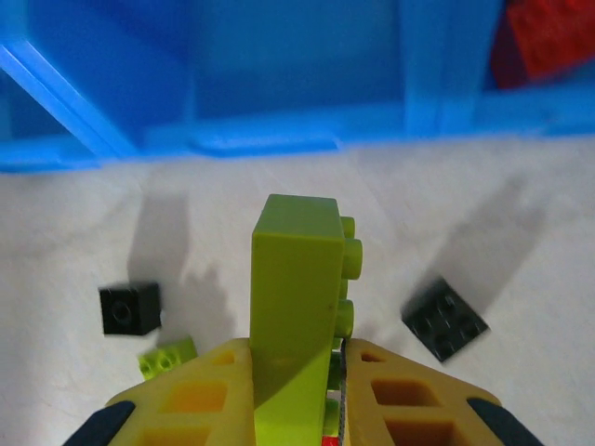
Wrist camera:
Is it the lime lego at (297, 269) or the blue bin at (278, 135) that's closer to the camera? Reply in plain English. Of the lime lego at (297, 269) and the blue bin at (278, 135), the camera is closer to the lime lego.
